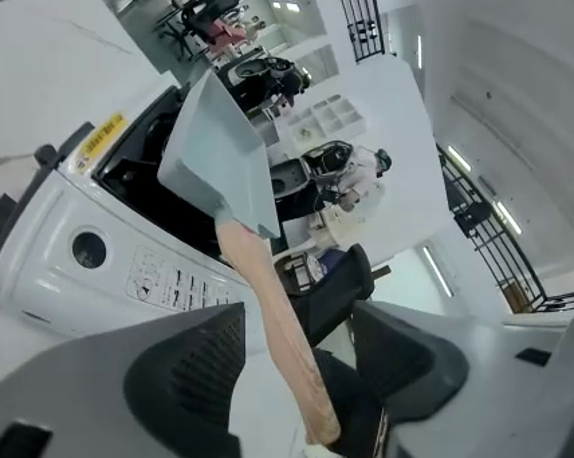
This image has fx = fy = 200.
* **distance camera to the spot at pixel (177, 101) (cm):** 23.5
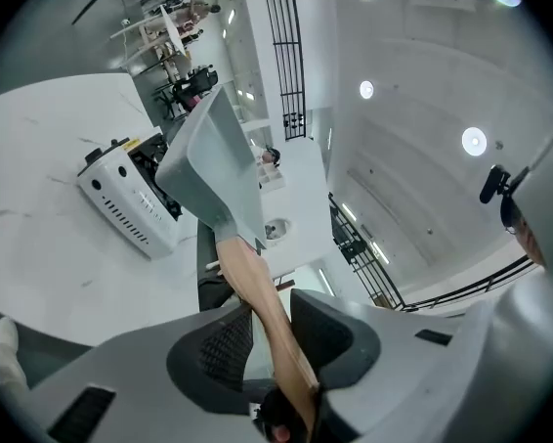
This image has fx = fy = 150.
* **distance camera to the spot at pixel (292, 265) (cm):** 256.0
